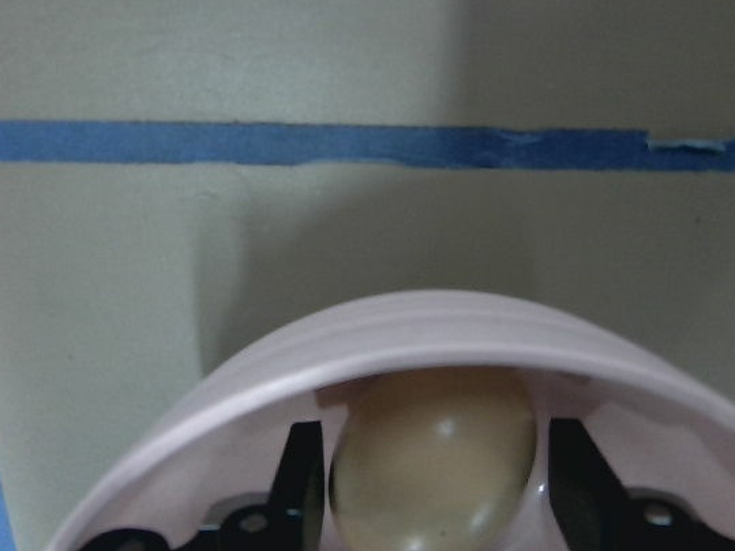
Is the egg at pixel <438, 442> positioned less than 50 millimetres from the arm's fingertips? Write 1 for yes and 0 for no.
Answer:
1
